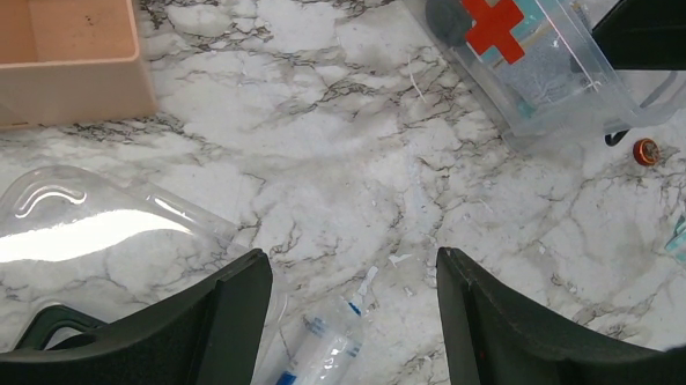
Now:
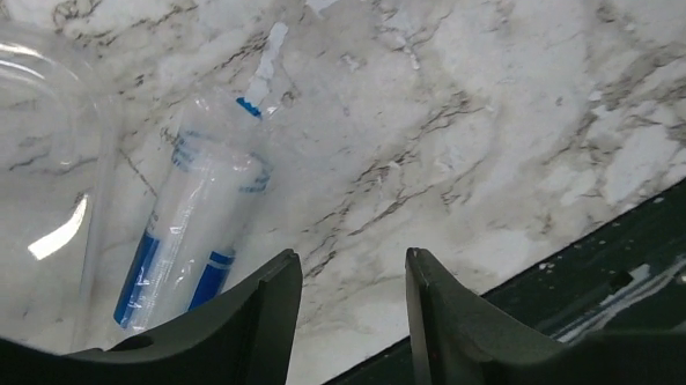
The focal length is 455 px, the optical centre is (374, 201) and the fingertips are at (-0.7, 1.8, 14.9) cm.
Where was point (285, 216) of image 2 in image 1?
[357, 382]
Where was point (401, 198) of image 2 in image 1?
[431, 382]
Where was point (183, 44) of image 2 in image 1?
[324, 271]
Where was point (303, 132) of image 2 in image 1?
[377, 328]
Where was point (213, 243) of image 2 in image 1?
[325, 383]
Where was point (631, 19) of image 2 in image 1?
[572, 285]
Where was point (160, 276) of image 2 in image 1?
out of view
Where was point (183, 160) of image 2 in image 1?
[318, 330]
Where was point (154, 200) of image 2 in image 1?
[287, 357]
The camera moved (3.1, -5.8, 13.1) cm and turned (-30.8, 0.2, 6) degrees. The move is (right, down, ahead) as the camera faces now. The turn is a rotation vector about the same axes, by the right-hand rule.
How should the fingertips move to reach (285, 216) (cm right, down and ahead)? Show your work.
In image 1: (357, 382)
Lens distortion: small
Corrected for the turn = (357, 382) rotated by (30.8, -0.2, -6) degrees = (362, 129)
Disparity in y = 129 - 216 = -87 px
Pixels from centre = 129 - 201 = -72 px
Depth = (focal length * move down - pixels from centre * move ahead) / disparity = (455 * (-5.8) - (-72) * 13.1) / (-87) = (-2639 - (-943.2)) / (-87) = -1695.8 / (-87) = 19.5 cm
Right of the camera = (x - centre x) * depth / focal length = (285 - 374) * 19.5 / 455 = -3.8 cm
Down from the camera = (y - centre y) * depth / focal length = (216 - 201) * 19.5 / 455 = 0.6 cm
From the fingertips = (right, down, depth) - fingertips = (-3.8, 0.6, 19.5) - (-0.7, 1.8, 14.9) = (-3.1, -1.2, 4.6) cm
If I closed now, would that point be between the fingertips? no
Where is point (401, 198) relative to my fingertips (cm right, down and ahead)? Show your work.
In image 1: (431, 382)
Lens distortion: small
Corrected for the turn = (431, 382) rotated by (30.8, -0.2, -6) degrees = (431, 122)
Disparity in y = 122 - 198 = -76 px
Pixels from centre = 122 - 201 = -79 px
Depth = (focal length * move down - pixels from centre * move ahead) / disparity = (455 * (-5.8) - (-79) * 13.1) / (-76) = (-2639 - (-1034.9)) / (-76) = -1604.1 / (-76) = 21.1 cm
Right of the camera = (x - centre x) * depth / focal length = (401 - 374) * 21.1 / 455 = 1.3 cm
Down from the camera = (y - centre y) * depth / focal length = (198 - 201) * 21.1 / 455 = -0.1 cm
From the fingertips = (right, down, depth) - fingertips = (1.3, -0.1, 21.1) - (-0.7, 1.8, 14.9) = (2.0, -1.9, 6.2) cm
If I closed now, would that point be between the fingertips? no
